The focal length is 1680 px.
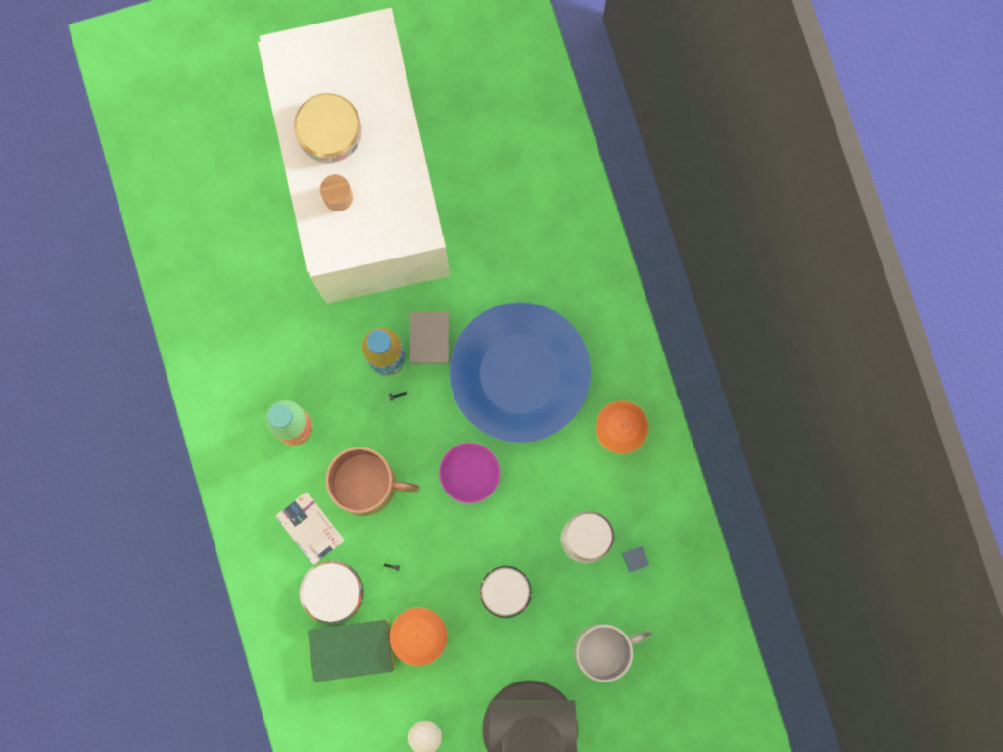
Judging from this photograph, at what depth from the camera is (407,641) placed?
221.7 centimetres

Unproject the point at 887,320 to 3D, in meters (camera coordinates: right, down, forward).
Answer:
(0.424, -0.061, 1.842)

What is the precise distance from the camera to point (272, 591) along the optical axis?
7.526 ft

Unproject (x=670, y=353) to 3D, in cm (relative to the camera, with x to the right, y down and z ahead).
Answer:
(30.7, -4.0, 304.8)

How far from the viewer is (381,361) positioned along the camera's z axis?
2.21m

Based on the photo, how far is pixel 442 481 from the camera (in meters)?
2.29

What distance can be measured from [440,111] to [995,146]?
4.040ft

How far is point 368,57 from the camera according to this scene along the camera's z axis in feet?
7.17

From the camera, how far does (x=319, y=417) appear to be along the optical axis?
2325 millimetres

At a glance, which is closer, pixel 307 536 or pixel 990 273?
pixel 307 536

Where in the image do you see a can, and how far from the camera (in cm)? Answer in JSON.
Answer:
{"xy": [588, 537], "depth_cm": 218.2}

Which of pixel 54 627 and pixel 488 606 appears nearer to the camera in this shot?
pixel 488 606

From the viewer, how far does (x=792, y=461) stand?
2604mm

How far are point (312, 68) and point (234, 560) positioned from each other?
67.5 centimetres

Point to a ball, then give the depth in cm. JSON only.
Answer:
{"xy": [424, 736], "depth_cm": 222.5}

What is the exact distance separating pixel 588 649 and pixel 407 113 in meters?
0.76

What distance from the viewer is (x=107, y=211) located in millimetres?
3082

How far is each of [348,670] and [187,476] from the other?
88.0cm
